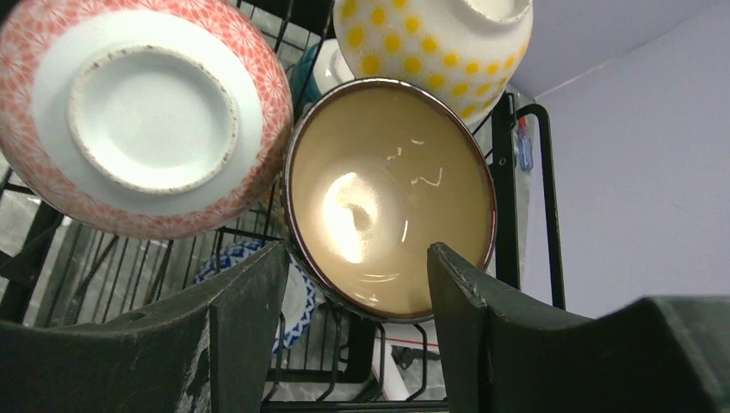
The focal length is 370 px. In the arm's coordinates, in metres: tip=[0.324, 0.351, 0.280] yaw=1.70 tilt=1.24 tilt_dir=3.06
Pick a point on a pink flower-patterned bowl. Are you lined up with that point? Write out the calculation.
Pink flower-patterned bowl: at (145, 95)
Where the gripper would land, going straight down: (330, 260)
Gap right in the image ≈ -0.081 m
Gap up in the image ≈ 0.042 m
Image right, in the arm's axes = (cos(yaw), sin(yaw)) = (cos(1.70), sin(1.70)) = (-0.129, 0.992)
Image up, in the arm's axes = (-sin(yaw), cos(yaw)) = (-0.992, -0.129)
Move = gap right × image right + gap up × image up = -0.081 × (-0.129, 0.992) + 0.042 × (-0.992, -0.129) = (-0.031, -0.086) m
New position = tip + move = (0.324, 0.351) + (-0.031, -0.086) = (0.293, 0.265) m
Length of the move = √((-0.031)² + (-0.086)²) = 0.091 m
Lined up (within 0.02 m)? 0.091 ≥ 0.02, so no
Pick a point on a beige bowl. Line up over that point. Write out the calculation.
Beige bowl: at (388, 191)
Where the gripper would land, going straight down: (330, 260)
Gap right in the image ≈ 0.036 m
Gap up in the image ≈ 0.043 m
Image right, in the arm's axes = (cos(yaw), sin(yaw)) = (cos(1.70), sin(1.70)) = (-0.129, 0.992)
Image up, in the arm's axes = (-sin(yaw), cos(yaw)) = (-0.992, -0.129)
Move = gap right × image right + gap up × image up = 0.036 × (-0.129, 0.992) + 0.043 × (-0.992, -0.129) = (-0.047, 0.030) m
New position = tip + move = (0.324, 0.351) + (-0.047, 0.030) = (0.277, 0.381) m
Length of the move = √((-0.047)² + 0.030²) = 0.056 m
Lined up before moving (within 0.02 m)? 0.056 ≥ 0.02, so no
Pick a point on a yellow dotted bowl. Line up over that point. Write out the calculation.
Yellow dotted bowl: at (447, 45)
Where the gripper would land, going straight down: (330, 260)
Gap right in the image ≈ 0.034 m
Gap up in the image ≈ 0.099 m
Image right, in the arm's axes = (cos(yaw), sin(yaw)) = (cos(1.70), sin(1.70)) = (-0.129, 0.992)
Image up, in the arm's axes = (-sin(yaw), cos(yaw)) = (-0.992, -0.129)
Move = gap right × image right + gap up × image up = 0.034 × (-0.129, 0.992) + 0.099 × (-0.992, -0.129) = (-0.103, 0.021) m
New position = tip + move = (0.324, 0.351) + (-0.103, 0.021) = (0.221, 0.372) m
Length of the move = √((-0.103)² + 0.021²) = 0.105 m
Lined up before moving (within 0.02 m)? 0.105 ≥ 0.02, so no
